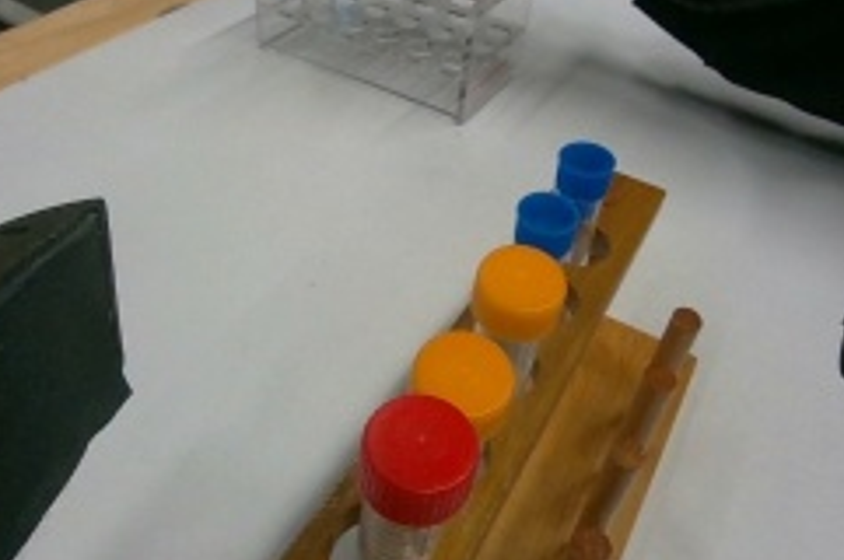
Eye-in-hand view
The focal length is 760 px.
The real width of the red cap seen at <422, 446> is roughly 2.0cm.
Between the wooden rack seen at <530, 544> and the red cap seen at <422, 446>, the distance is 13.1cm.
